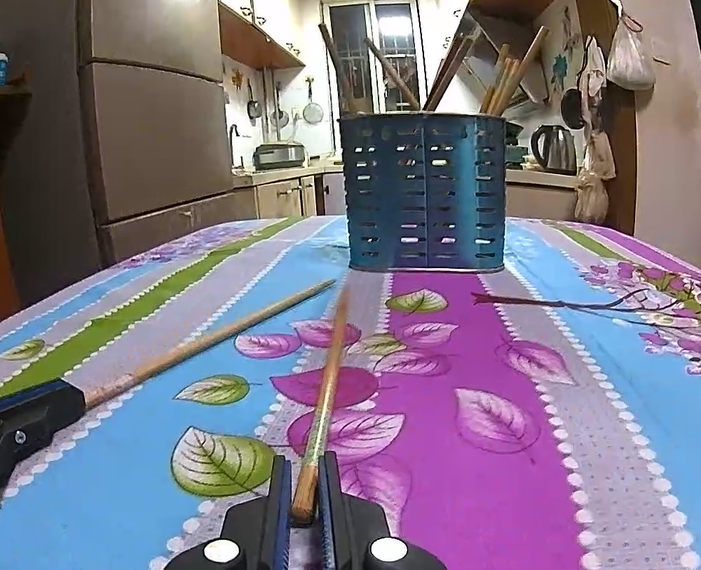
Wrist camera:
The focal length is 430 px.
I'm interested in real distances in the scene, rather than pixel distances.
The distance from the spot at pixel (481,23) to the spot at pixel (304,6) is 1.9 m.
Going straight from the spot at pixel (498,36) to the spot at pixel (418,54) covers 1.5 m.
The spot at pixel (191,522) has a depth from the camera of 0.1 m.
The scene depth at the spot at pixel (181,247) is 0.6 m.
